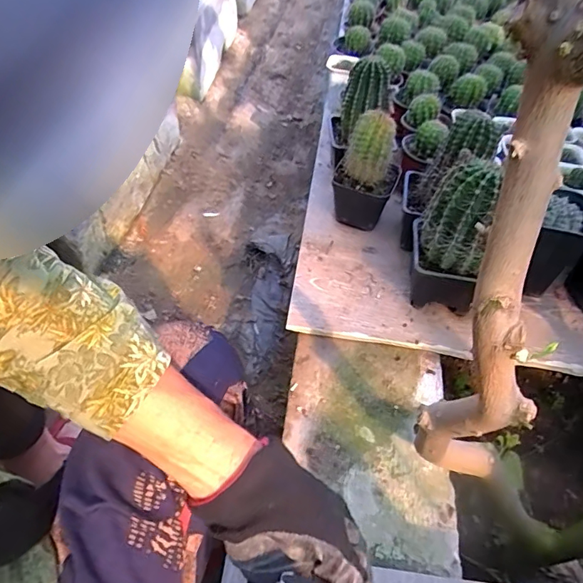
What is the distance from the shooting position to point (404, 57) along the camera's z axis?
3.529 feet

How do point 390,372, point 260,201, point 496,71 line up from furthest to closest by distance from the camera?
point 260,201 → point 496,71 → point 390,372

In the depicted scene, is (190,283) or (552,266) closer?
(552,266)

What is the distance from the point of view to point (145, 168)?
1.211m

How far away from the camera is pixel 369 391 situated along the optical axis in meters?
0.598

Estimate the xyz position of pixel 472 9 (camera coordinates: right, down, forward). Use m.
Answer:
(0.486, -0.758, 1.260)

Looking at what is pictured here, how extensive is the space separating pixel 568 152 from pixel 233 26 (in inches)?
78.90

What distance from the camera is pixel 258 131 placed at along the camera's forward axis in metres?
1.645

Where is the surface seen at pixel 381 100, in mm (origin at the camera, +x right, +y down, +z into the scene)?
(155, -331, 814)

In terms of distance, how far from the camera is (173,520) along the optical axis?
1.006 ft

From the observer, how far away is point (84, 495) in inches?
12.23

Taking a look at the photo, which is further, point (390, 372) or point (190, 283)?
point (190, 283)

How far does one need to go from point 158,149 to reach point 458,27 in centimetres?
82.4

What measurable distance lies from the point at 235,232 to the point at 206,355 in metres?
0.872

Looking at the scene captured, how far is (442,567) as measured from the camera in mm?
460

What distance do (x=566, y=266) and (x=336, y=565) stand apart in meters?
0.553

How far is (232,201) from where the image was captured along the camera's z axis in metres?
1.297

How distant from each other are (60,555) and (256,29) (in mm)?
2733

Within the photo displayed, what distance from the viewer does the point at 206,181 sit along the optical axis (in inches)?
52.95

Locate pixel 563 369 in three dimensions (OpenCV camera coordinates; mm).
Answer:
(365, 104, 625)

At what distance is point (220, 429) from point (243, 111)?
5.381ft

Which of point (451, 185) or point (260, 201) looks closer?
point (451, 185)

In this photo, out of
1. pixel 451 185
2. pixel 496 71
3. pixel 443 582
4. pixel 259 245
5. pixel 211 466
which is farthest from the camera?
pixel 259 245
